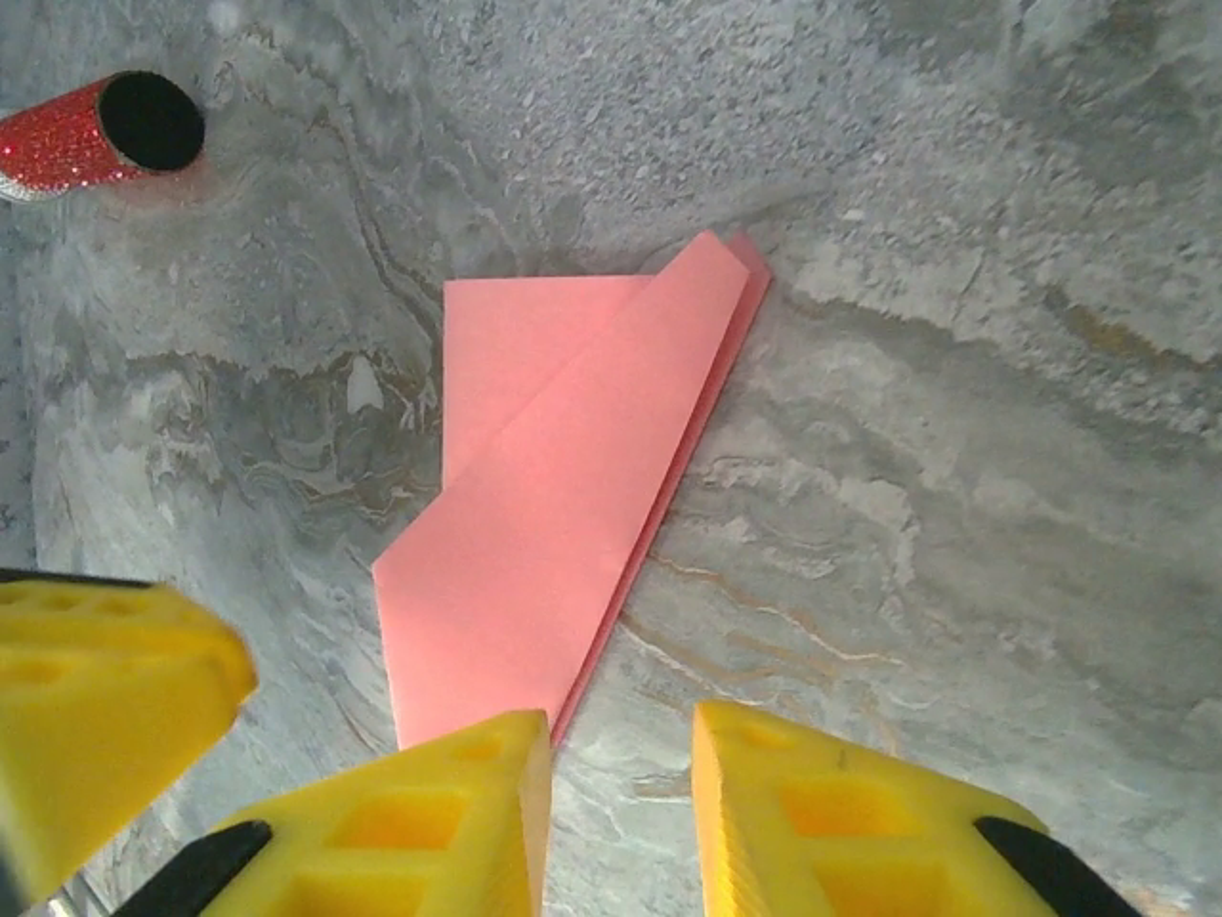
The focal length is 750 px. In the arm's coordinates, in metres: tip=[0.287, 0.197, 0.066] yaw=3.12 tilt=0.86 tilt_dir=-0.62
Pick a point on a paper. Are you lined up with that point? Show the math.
Paper: at (583, 381)
Going straight down, the gripper lands at: (823, 659)
Gap right in the picture ≈ -0.052 m
Gap up in the picture ≈ 0.053 m
Picture right, in the arm's axes = (cos(yaw), sin(yaw)) = (cos(3.12), sin(3.12)) = (-1.000, 0.022)
Picture up, in the arm's axes = (-sin(yaw), cos(yaw)) = (-0.022, -1.000)
Move = gap right × picture right + gap up × picture up = -0.052 × (-1.000, 0.022) + 0.053 × (-0.022, -1.000) = (0.051, -0.054) m
New position = tip + move = (0.287, 0.197) + (0.051, -0.054) = (0.338, 0.143) m
Length of the move = √(0.051² + (-0.054)²) = 0.074 m
Lined up (within 0.02 m)? 0.074 ≥ 0.02, so no
